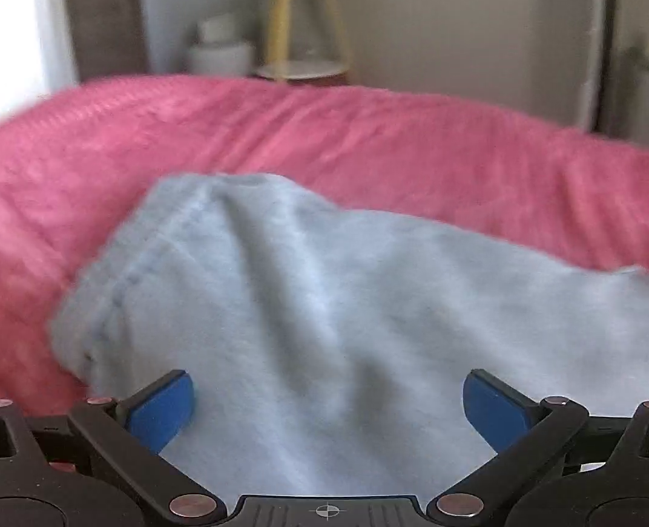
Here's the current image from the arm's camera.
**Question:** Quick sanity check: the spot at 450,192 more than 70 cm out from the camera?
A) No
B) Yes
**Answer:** A

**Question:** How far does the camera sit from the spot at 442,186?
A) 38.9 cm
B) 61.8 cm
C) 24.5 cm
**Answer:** A

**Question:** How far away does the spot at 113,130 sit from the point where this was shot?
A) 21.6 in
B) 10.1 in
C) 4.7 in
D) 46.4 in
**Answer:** A

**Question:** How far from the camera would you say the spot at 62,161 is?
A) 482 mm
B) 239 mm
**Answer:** A

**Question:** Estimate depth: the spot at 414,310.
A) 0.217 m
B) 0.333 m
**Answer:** A

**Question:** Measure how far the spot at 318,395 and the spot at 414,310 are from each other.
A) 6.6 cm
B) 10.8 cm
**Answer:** A

